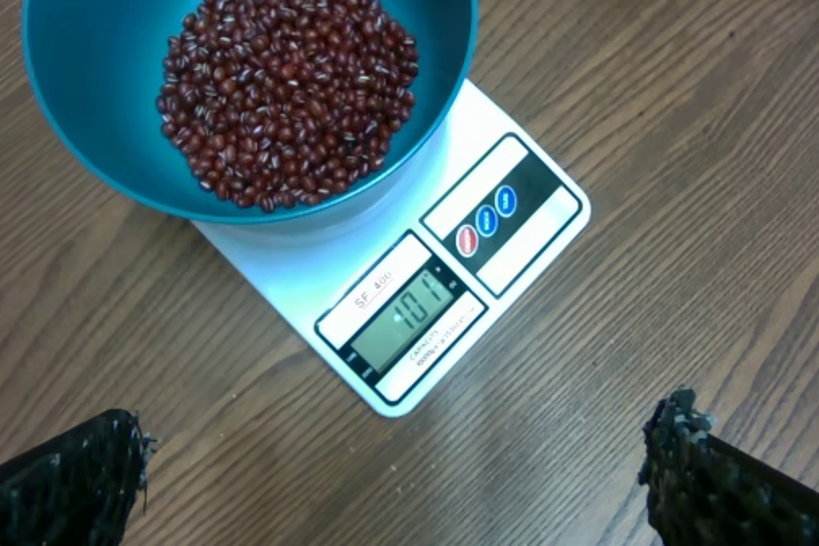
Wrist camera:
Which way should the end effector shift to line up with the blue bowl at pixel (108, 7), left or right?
left

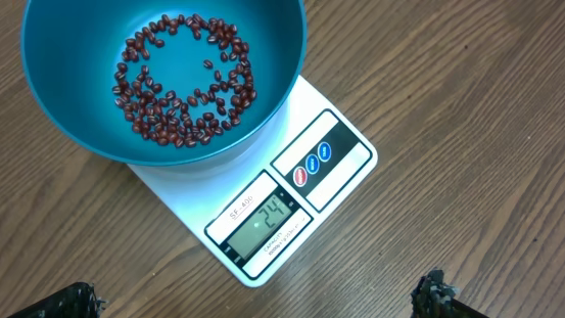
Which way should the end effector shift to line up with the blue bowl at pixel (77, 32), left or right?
left

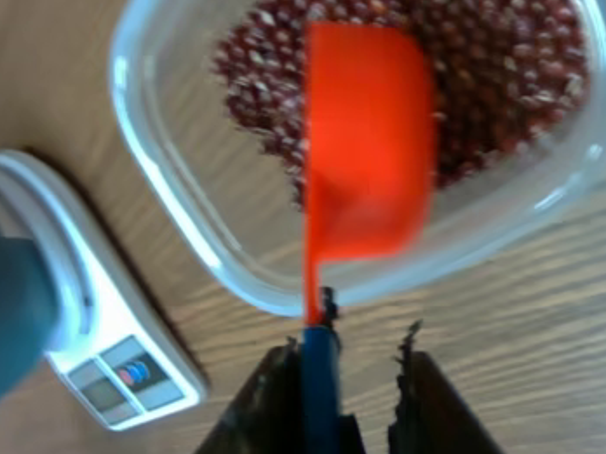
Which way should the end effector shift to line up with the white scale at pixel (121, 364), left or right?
left

